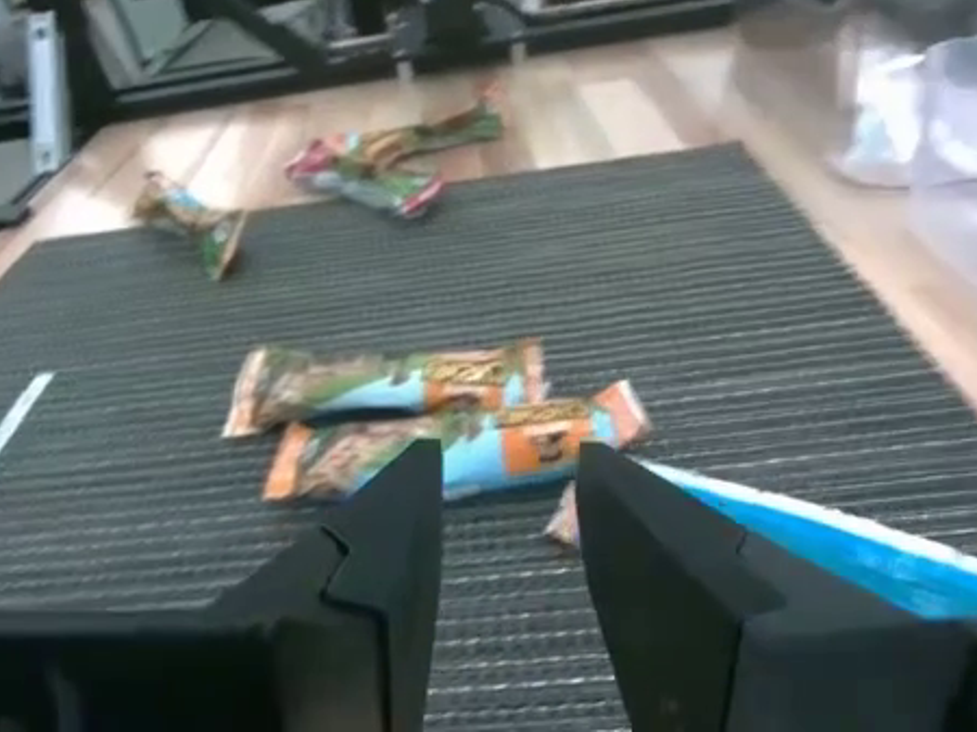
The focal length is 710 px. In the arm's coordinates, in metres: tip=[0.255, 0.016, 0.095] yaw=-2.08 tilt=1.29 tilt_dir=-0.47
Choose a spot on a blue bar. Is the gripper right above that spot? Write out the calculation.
Blue bar: pixel (834, 548)
Going straight down, the gripper lands: below the picture
Gap right in the picture ≈ 0.085 m
Gap up in the picture ≈ 0.044 m
Picture right, in the arm's axes = (cos(yaw), sin(yaw)) = (cos(-2.08), sin(-2.08)) = (-0.487, -0.873)
Picture up, in the arm's axes = (-sin(yaw), cos(yaw)) = (0.873, -0.487)
Move = gap right × picture right + gap up × picture up = 0.085 × (-0.487, -0.873) + 0.044 × (0.873, -0.487) = (-0.003, -0.096) m
Goal = tip + move = (0.255, 0.016) + (-0.003, -0.096) = (0.252, -0.080) m
Length of the move = √((-0.003)² + (-0.096)²) = 0.096 m
Lined up (within 0.02 m)? 0.096 ≥ 0.02, so no
